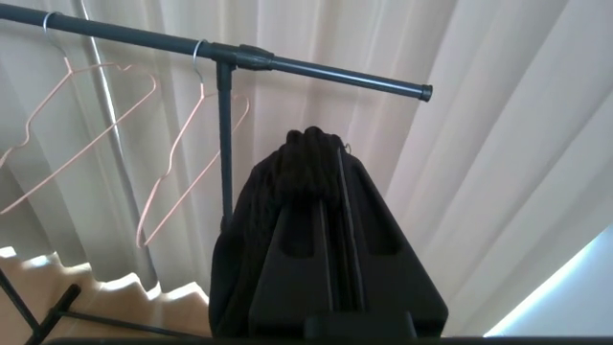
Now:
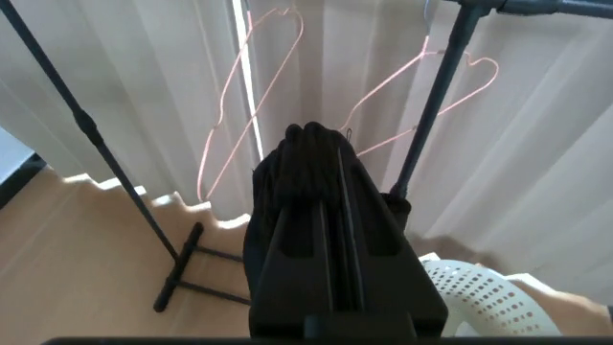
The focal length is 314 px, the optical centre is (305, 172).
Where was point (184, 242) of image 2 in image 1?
[50, 308]
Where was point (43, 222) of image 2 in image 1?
out of view
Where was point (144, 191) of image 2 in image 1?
[13, 252]
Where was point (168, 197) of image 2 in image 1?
[44, 258]
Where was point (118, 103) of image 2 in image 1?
out of view
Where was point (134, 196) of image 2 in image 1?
out of view
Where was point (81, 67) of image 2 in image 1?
out of view
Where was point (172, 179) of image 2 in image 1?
[49, 239]
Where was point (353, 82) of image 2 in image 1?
[211, 134]
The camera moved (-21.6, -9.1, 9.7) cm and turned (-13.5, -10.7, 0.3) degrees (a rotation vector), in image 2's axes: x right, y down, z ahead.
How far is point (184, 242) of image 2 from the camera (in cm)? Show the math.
In image 1: (50, 308)
Lens distortion: small
Corrected for the turn = (50, 308) rotated by (13.5, 10.7, -0.3) degrees = (148, 218)
Shift in x = 148 - 184 = -36 px
Pixels from centre = 148 - 305 = -157 px
Depth = (focal length × move right - pixels from centre × move ahead) / shift = (314 × (-21.6) - (-157) × 9.7) / (-36) = (-6782.4 - (-1522.9)) / (-36) = -5259.5 / (-36) = 146.1 cm
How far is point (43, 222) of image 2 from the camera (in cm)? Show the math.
In image 1: out of view, so can't triangulate
Depth ≈ 150.3 cm
